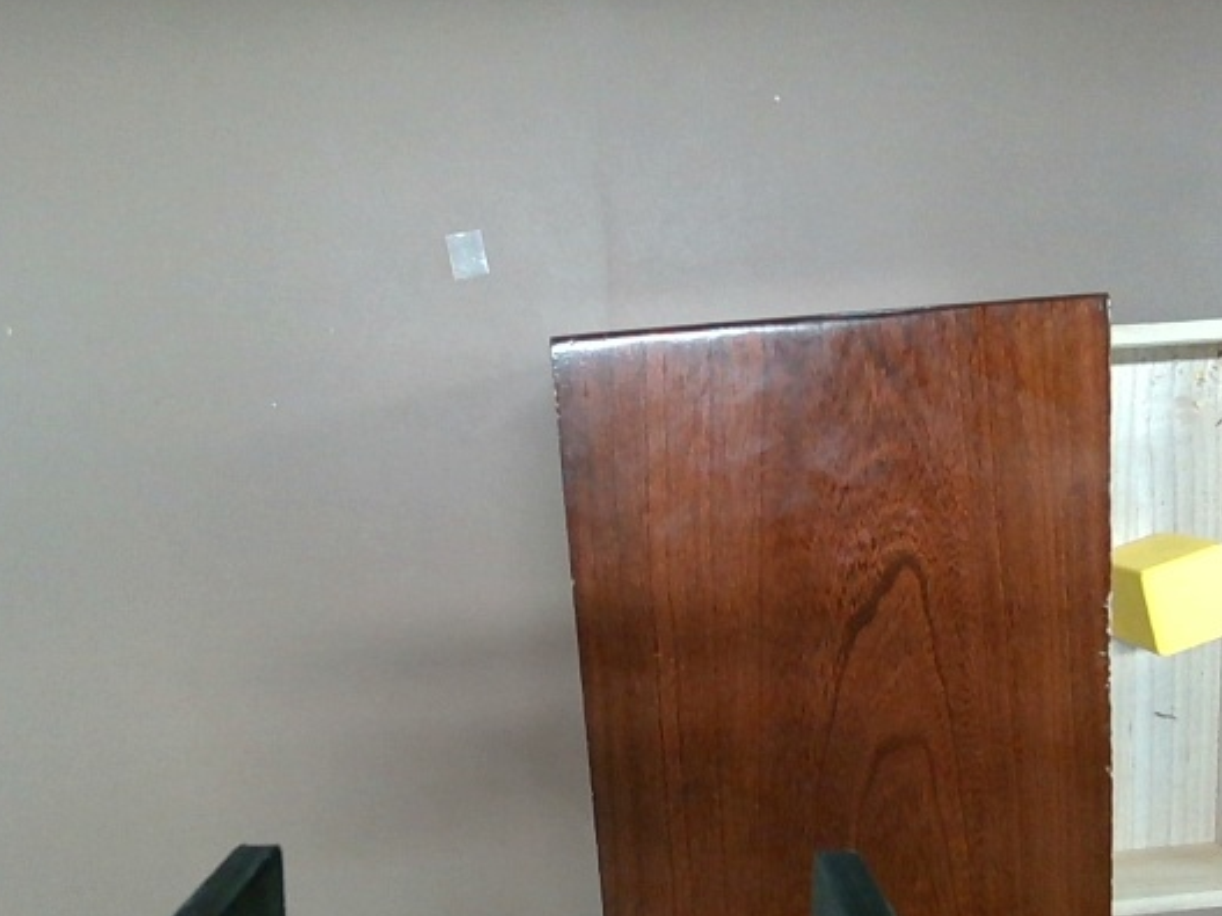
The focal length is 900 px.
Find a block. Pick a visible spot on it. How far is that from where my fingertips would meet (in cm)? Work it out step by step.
Where the fingertips would meet: at (549, 876), depth ~ 16.4 cm
Block: at (1179, 601), depth ~ 47.1 cm
Forward = object depth - fingertip depth = 47.1 - 16.4 = 30.7 cm
Right of the fingertips ~ 31.3 cm
Down from the fingertips ~ -2.8 cm
Distance = sqrt(forward**2 + right**2 + down**2) = sqrt(30.7**2 + 31.3**2 + (-2.8)**2) = 43.9 cm
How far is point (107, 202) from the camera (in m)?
0.601
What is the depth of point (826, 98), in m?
0.597
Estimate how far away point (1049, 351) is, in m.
0.412
